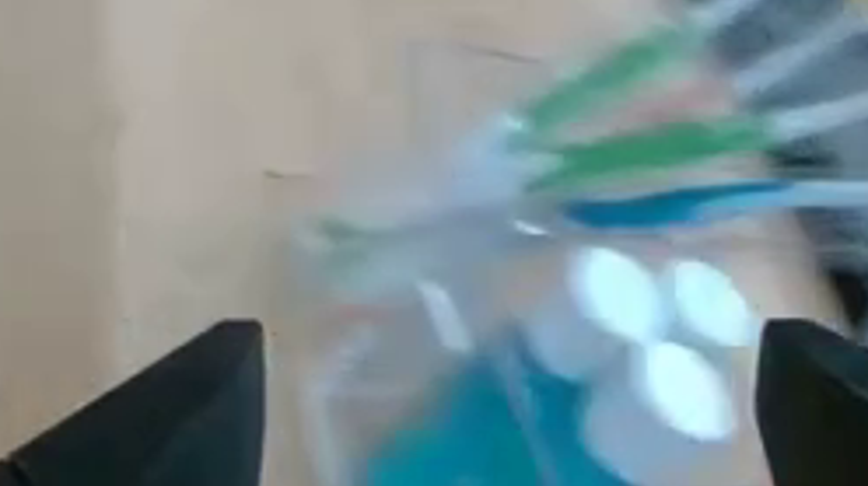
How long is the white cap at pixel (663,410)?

2.9 cm

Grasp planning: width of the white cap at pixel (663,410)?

2.1 cm

